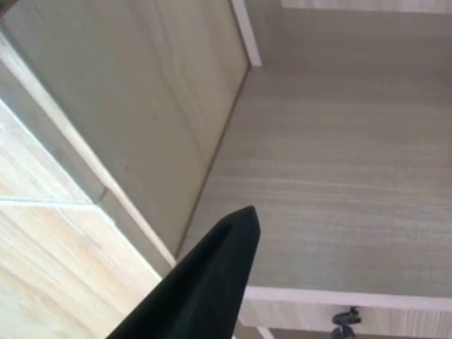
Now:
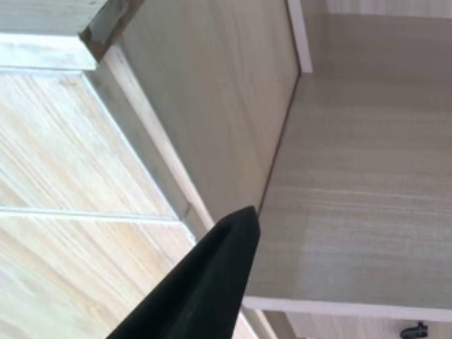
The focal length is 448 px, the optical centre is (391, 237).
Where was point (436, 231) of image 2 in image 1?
[369, 218]
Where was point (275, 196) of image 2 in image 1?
[214, 186]
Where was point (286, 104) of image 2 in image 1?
[231, 96]
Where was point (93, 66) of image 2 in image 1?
out of view
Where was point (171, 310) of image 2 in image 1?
on the gripper
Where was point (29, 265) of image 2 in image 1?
out of view
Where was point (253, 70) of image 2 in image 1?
[185, 61]
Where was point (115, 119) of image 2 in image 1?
[5, 101]
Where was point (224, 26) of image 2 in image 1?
[144, 16]
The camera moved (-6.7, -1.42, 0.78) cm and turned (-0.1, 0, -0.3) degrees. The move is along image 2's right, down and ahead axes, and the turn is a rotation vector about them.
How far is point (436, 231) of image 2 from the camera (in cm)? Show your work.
Same point in image 1: (369, 218)
Lens distortion: small
Corrected for the turn = (369, 218) rotated by (0.1, 0, 0.3) degrees = (369, 217)
Shift in x = 369 - 436 = -67 px
Pixels from centre = 369 - 391 = -22 px
Depth = (focal length * move right - pixels from centre * move ahead) / shift = (448 * (-6.7) - (-22) * 0.78) / (-67) = (-3001.6 - (-17.16)) / (-67) = -2984.44 / (-67) = 44.5 cm
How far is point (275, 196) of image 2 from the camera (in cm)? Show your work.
Same point in image 1: (214, 186)
Lens distortion: small
Corrected for the turn = (214, 186) rotated by (0.1, 0, 0.3) degrees = (214, 184)
Shift in x = 214 - 275 = -61 px
Pixels from centre = 214 - 391 = -177 px
Depth = (focal length * move right - pixels from centre * move ahead) / shift = (448 * (-6.7) - (-177) * 0.78) / (-61) = (-3001.6 - (-138.06)) / (-61) = -2863.54 / (-61) = 46.9 cm
